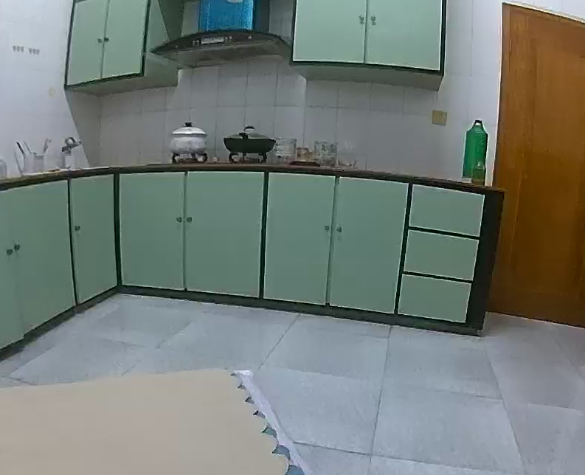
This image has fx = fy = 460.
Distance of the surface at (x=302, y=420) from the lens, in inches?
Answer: Roughly 54.2 inches.
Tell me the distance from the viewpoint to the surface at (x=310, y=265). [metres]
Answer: Roughly 2.365 metres.
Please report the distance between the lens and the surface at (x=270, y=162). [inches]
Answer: Roughly 97.3 inches.
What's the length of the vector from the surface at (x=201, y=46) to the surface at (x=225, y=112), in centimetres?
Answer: Roughly 55.1 centimetres.
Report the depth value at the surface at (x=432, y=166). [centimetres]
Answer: Roughly 264.8 centimetres.
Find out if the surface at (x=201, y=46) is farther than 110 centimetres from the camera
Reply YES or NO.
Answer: YES.
